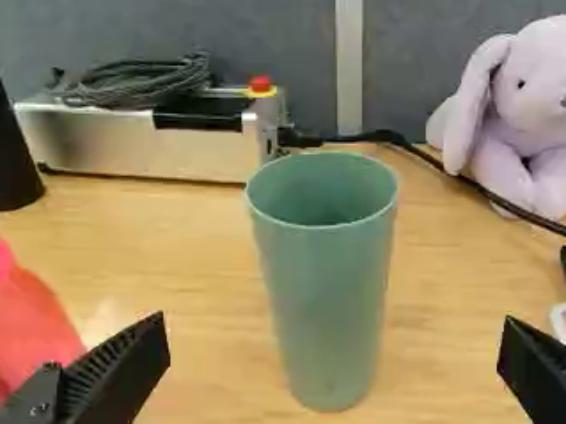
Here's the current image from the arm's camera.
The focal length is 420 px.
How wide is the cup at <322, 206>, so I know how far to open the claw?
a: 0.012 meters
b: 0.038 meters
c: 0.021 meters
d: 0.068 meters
d: 0.068 meters
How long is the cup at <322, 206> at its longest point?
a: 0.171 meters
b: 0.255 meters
a: 0.171 meters
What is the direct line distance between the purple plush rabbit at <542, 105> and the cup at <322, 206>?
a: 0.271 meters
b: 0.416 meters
a: 0.271 meters
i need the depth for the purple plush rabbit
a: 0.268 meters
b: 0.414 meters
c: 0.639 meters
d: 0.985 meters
b: 0.414 meters
